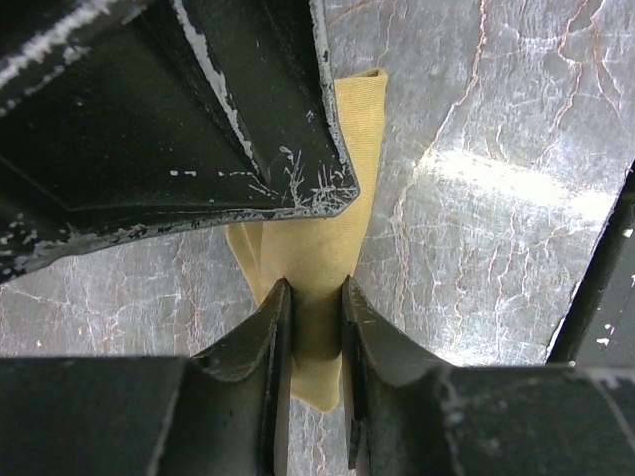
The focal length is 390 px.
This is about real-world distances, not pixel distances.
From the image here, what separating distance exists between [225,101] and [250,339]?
0.164 ft

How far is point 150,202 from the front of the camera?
7.6cm

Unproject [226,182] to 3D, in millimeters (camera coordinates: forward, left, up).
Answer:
(86, 20, 12)

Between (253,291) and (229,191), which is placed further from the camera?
(253,291)

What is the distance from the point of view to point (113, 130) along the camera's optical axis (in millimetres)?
66

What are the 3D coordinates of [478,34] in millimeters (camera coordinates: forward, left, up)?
(148, -62, 78)

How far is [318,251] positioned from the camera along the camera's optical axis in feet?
0.427

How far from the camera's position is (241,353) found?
0.269 feet

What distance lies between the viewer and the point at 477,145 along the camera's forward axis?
150 millimetres

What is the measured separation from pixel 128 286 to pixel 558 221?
0.613 ft

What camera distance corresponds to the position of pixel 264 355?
81 mm

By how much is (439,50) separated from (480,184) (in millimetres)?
55

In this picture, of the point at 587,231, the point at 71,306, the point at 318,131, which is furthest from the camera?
the point at 71,306

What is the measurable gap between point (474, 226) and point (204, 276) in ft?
0.383

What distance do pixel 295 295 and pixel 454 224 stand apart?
69mm

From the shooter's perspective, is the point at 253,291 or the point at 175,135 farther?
the point at 253,291

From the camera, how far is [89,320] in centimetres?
19.1

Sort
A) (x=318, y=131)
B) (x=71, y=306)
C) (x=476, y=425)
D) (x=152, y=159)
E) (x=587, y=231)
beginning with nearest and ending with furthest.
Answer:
(x=476, y=425) < (x=152, y=159) < (x=318, y=131) < (x=587, y=231) < (x=71, y=306)

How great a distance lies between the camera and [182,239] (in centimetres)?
17.8

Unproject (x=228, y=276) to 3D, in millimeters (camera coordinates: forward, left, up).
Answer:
(174, 39, -17)

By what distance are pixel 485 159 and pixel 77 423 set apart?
15.2 centimetres

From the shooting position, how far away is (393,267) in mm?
159

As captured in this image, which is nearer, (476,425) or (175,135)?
(476,425)
